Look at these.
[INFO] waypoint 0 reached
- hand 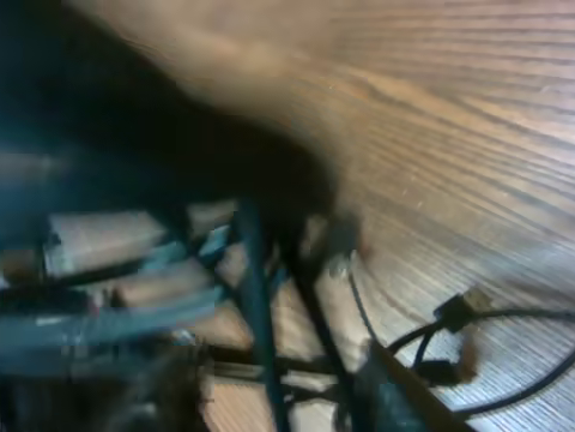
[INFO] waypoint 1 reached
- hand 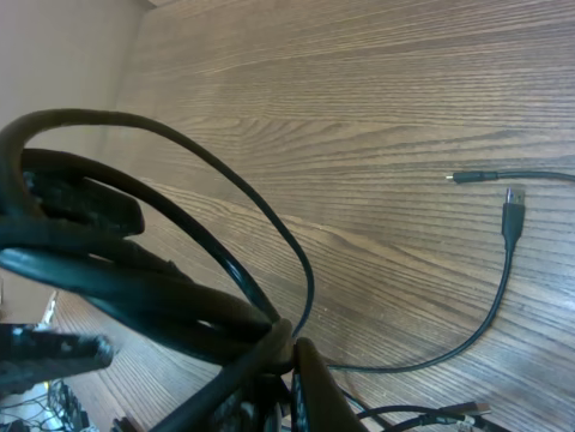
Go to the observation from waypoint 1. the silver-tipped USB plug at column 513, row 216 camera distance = 309 mm
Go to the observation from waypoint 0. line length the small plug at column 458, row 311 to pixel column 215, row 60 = 323 mm
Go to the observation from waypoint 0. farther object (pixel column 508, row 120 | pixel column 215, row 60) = pixel column 215, row 60
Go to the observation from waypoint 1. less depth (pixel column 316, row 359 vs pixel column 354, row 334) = pixel column 316, row 359
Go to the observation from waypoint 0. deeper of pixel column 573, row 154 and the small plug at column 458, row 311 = the small plug at column 458, row 311
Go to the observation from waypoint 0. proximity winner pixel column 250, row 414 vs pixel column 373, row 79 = pixel column 373, row 79
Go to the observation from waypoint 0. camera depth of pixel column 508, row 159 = 208 mm
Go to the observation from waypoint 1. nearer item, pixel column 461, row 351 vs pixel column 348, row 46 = pixel column 461, row 351
